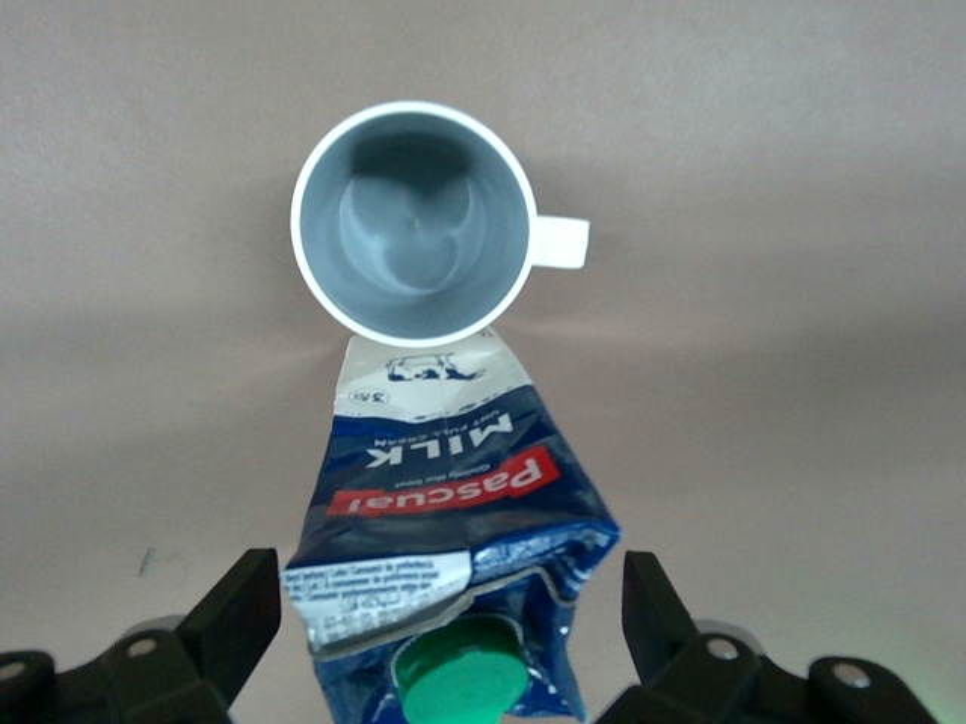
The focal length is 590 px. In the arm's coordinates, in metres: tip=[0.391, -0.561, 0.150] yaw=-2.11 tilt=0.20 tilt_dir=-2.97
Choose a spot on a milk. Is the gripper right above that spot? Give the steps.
Milk: pixel (455, 515)
Spot straight below the gripper: (451, 589)
Error right in the picture ≈ 0.001 m
Error up in the picture ≈ 0.033 m
Picture right, in the arm's axes = (cos(yaw), sin(yaw)) = (cos(-2.11), sin(-2.11)) = (-0.513, -0.858)
Picture up, in the arm's axes = (-sin(yaw), cos(yaw)) = (0.858, -0.513)
Move = error right × picture right + error up × picture up = 0.001 × (-0.513, -0.858) + 0.033 × (0.858, -0.513) = (0.028, -0.018) m
New position = tip + move = (0.391, -0.561) + (0.028, -0.018) = (0.419, -0.579) m
Length of the move = √(0.028² + (-0.018)²) = 0.033 m
Lined up (within 0.02 m)? 0.033 ≥ 0.02, so no
